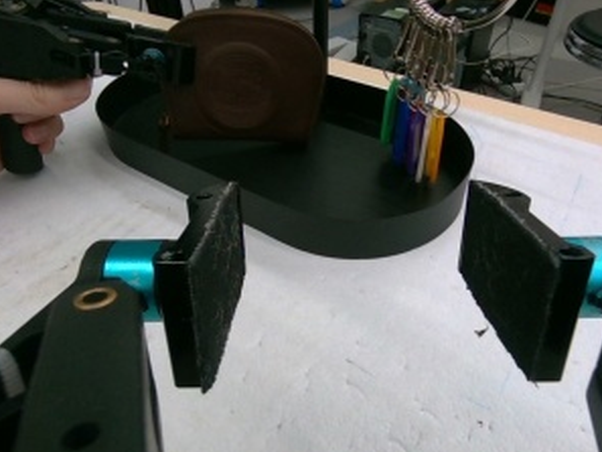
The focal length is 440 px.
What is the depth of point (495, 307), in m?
0.10
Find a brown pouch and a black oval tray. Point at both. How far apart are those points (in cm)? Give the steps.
Brown pouch: pixel (250, 100), depth: about 30.5 cm
Black oval tray: pixel (331, 199), depth: about 29.0 cm
Gap in the image plane: about 9.0 cm
Depth gap = 30.5 - 29.0 = 1.5 cm
Straight-line distance = sqrt(gap in the image plane^2 + depth gap^2) = sqrt(9.0^2 + 1.5^2) = 9.1 cm
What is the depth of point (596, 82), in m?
1.88
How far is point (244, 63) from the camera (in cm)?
29.3
